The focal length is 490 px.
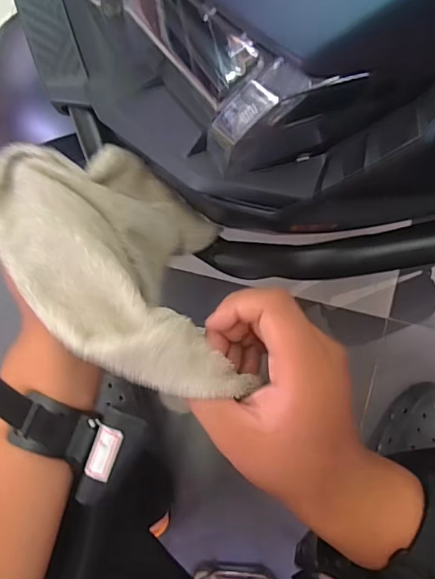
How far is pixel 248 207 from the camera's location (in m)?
0.321

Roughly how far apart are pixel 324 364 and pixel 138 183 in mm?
196

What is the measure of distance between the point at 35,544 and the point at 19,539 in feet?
0.069

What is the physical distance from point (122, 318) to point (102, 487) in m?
0.119

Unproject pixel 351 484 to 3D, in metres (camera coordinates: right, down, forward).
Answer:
(0.075, 0.112, 0.272)

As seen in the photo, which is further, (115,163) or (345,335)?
(345,335)

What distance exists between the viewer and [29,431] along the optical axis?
0.971 ft

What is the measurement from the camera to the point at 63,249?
31.3cm

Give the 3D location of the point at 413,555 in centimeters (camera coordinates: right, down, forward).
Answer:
(11.0, 15.1, 26.8)

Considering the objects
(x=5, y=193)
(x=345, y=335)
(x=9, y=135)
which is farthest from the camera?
(x=345, y=335)

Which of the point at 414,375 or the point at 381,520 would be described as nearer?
the point at 381,520

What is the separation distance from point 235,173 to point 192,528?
738 mm

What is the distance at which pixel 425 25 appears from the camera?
0.188m

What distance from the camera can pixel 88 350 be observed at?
273 millimetres

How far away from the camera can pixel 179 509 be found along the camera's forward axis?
844 mm

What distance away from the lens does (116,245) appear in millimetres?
349

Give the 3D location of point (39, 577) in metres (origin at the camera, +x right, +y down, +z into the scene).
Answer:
(-0.125, 0.202, 0.317)

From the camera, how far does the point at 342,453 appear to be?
0.270 m

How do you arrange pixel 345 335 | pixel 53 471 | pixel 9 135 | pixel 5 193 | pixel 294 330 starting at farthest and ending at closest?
pixel 345 335
pixel 9 135
pixel 5 193
pixel 53 471
pixel 294 330

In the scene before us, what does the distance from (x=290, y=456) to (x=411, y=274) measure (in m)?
0.718

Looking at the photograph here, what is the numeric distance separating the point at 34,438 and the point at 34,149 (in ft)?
0.655

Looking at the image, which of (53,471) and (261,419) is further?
(53,471)

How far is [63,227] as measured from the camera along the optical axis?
0.317 meters
